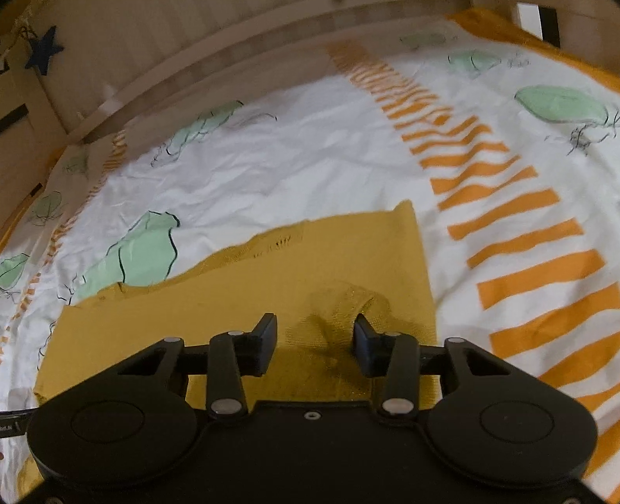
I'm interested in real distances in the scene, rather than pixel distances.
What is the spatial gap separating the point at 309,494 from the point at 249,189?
302 mm

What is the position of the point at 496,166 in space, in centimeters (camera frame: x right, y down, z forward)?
(16.1, -7.5, 20.8)

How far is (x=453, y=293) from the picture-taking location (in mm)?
153

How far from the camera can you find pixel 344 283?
0.177m

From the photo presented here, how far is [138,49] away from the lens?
2.515ft

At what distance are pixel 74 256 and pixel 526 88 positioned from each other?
0.821 metres

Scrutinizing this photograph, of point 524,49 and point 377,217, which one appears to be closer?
point 377,217

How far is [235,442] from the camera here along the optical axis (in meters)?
0.046

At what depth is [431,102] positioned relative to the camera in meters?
0.336

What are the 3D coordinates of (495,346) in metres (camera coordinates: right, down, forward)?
(0.097, 0.049, 0.124)

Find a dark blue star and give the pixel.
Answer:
(43,49)

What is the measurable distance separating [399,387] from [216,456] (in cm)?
4.5

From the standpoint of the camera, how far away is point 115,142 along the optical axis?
870mm

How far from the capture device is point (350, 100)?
392 mm

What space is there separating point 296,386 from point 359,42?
88.3 centimetres

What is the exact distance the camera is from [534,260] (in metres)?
0.140

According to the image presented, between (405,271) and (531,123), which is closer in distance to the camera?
(405,271)

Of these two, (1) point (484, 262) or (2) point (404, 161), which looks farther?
(2) point (404, 161)
